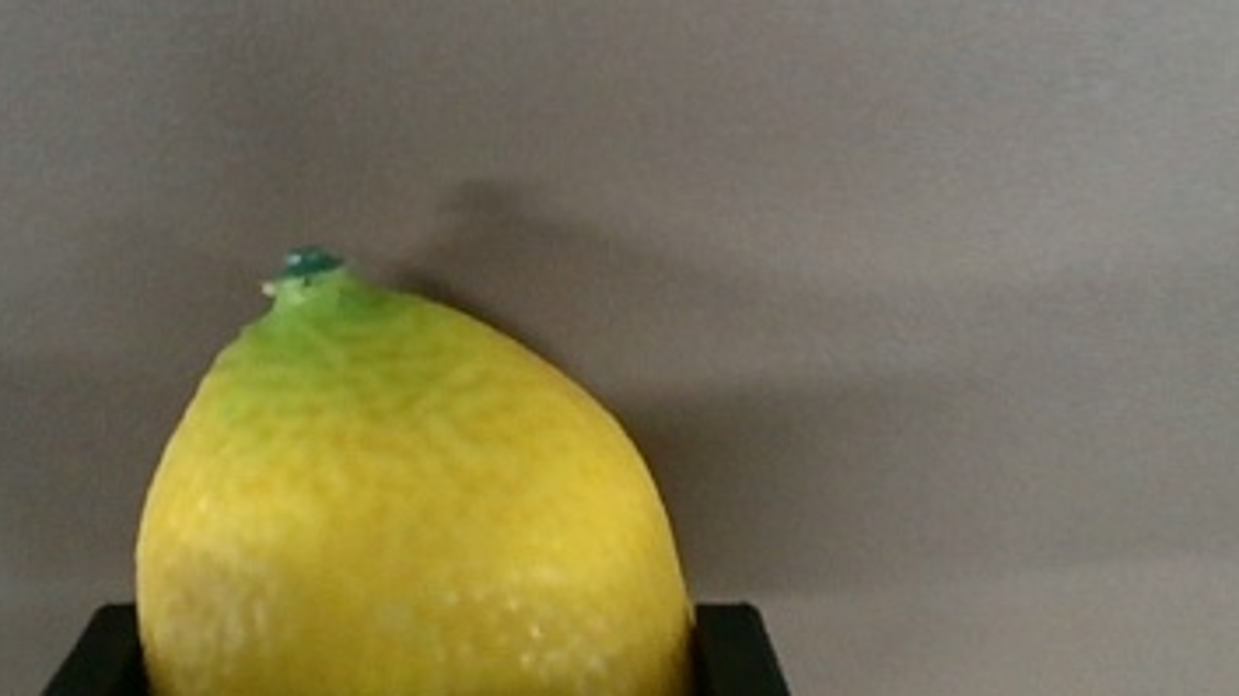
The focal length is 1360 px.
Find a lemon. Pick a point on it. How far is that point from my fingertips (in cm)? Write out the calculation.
Where the fingertips would meet: at (430, 655), depth ≈ 16.4 cm
Lemon: at (414, 603), depth ≈ 13.4 cm
Ahead = object depth - fingertip depth = 13.4 - 16.4 = -3.0 cm
Right of the fingertips ≈ 0.0 cm
Down from the fingertips ≈ -1.6 cm
Total distance = √(ahead² + right² + down²) = √((-3.0)² + 0.0² + (-1.6)²) = 3.4 cm
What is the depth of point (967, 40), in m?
0.156
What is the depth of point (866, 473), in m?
0.179
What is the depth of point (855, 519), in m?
0.182
